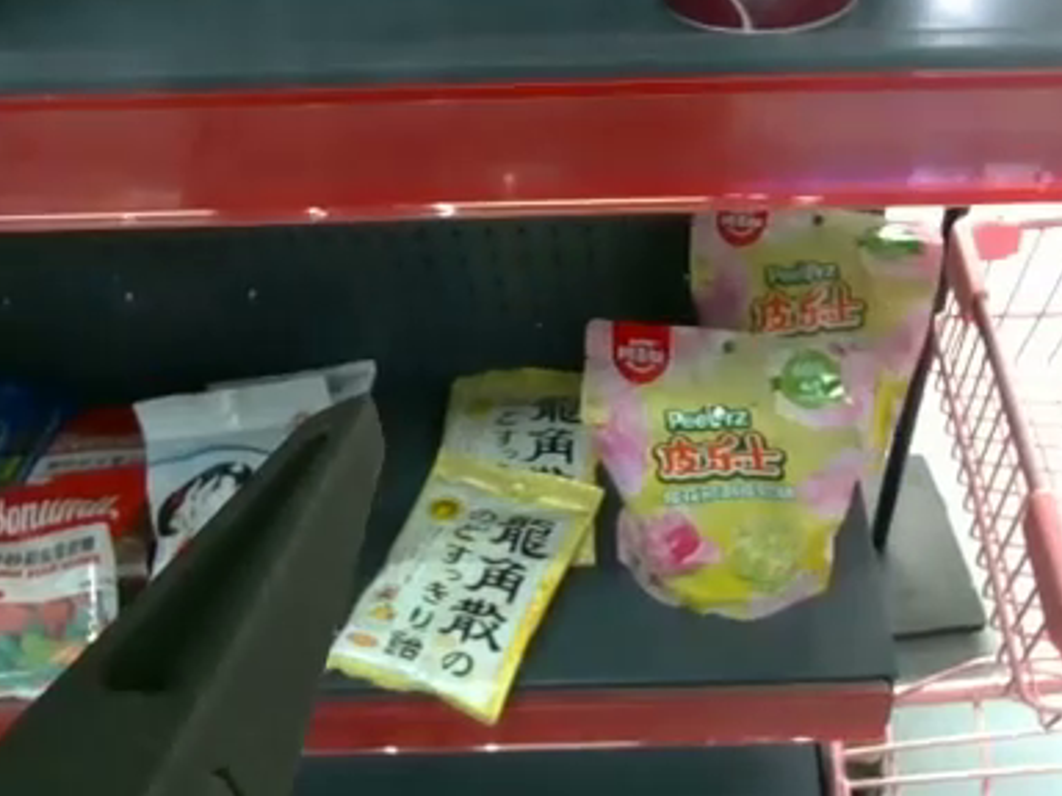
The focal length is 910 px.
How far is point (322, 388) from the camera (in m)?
0.71
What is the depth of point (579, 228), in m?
0.68
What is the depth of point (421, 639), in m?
0.60
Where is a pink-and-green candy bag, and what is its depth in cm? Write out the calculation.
Location: (728, 460)
Endpoints: (601, 464), (855, 481)
Apparent span = √((855 - 601)² + (481 - 464)²) = 255 px
Actual span ≈ 15.7 cm
Depth = focal length · actual span / apparent span = 910 · 15.7 / 255 = 56.0 cm
